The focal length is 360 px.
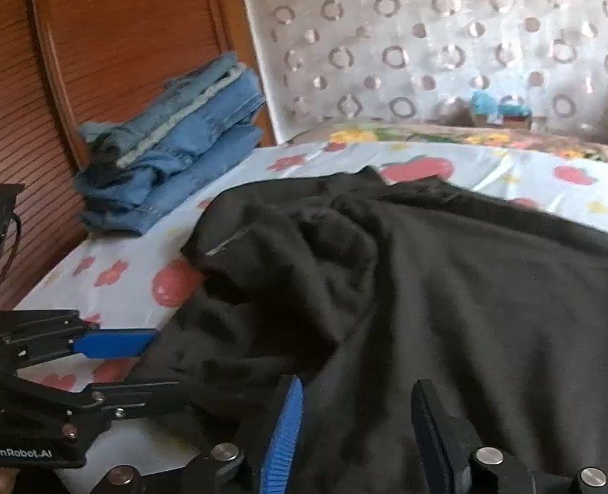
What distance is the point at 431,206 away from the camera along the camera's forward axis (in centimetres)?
26.9

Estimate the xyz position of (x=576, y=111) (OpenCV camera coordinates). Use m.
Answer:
(1.415, -0.800, 1.418)

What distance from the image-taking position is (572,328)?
146 mm

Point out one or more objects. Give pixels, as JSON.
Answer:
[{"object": "reddish wooden slatted panel", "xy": [17, 83]}]

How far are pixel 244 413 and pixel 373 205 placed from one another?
0.596 feet

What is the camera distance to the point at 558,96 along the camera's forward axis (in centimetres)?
144.4

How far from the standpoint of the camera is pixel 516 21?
136.1 centimetres

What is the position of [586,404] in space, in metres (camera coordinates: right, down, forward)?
(0.122, 0.066, 0.109)

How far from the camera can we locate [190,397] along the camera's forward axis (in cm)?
16.7

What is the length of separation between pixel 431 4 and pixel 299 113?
1.115m

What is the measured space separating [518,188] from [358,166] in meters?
0.178

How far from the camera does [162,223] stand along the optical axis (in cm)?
40.6

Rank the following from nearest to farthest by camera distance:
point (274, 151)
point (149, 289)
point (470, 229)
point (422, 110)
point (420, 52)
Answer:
point (470, 229) < point (149, 289) < point (274, 151) < point (420, 52) < point (422, 110)

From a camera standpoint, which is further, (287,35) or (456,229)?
(287,35)

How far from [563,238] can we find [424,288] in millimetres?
117

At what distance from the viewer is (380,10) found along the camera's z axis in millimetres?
1677

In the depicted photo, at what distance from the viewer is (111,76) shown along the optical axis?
849 mm

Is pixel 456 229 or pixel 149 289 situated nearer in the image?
pixel 456 229
